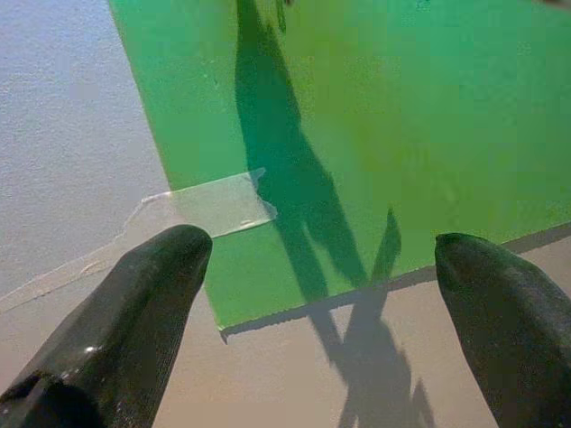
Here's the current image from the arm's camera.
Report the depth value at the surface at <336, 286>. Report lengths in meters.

0.305

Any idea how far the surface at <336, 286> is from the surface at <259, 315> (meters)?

0.068

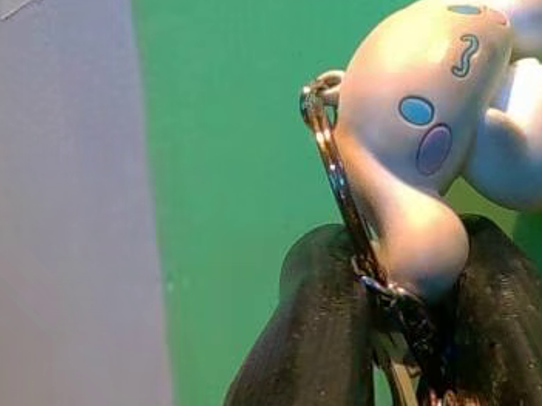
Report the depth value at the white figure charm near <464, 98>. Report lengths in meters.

0.081

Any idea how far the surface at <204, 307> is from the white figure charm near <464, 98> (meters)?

0.113

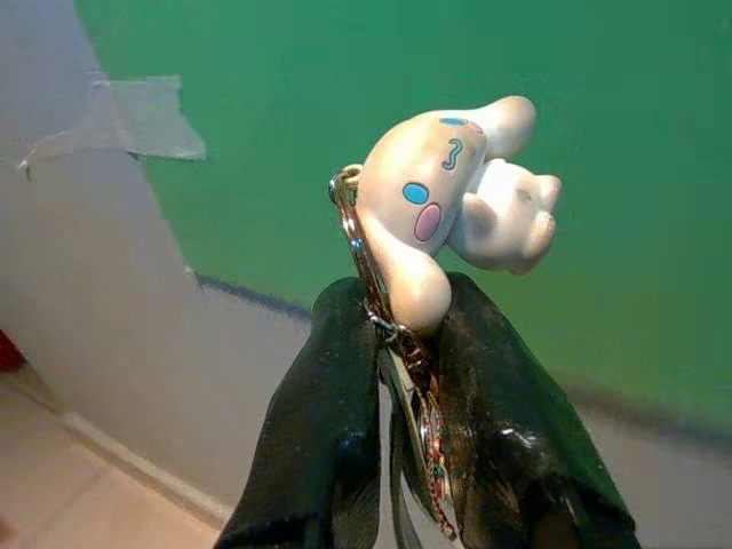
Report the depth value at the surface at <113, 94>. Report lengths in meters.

0.265

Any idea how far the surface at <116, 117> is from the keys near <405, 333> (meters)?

0.271

